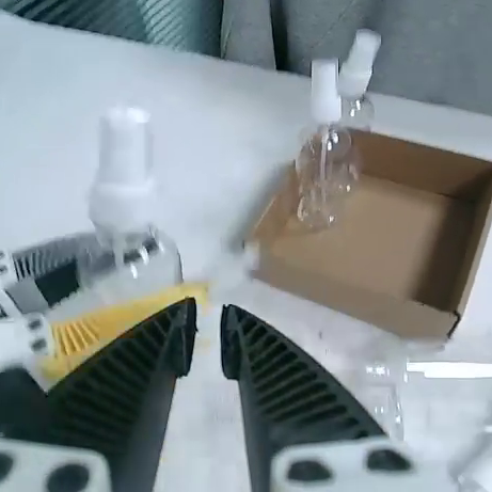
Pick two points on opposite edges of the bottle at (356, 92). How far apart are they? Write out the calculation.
Actual size ≈ 7.5 cm
Endpoints: (354, 128), (362, 30)
Apparent size = √((362 − 354)² + (128 − 30)²) = 98 px
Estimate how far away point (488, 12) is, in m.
0.393
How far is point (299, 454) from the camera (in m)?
0.078
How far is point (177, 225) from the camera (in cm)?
43.5
